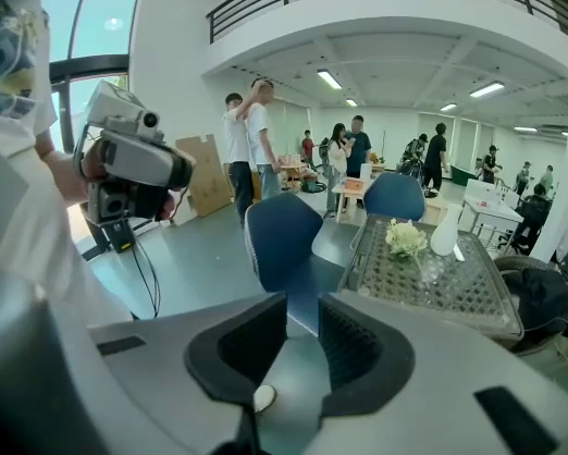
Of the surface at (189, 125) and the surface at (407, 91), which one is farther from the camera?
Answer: the surface at (407, 91)
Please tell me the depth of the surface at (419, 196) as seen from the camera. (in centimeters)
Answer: 90.2 centimetres
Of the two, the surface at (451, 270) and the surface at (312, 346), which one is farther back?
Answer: the surface at (312, 346)
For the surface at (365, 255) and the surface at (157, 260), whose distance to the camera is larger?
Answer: the surface at (157, 260)
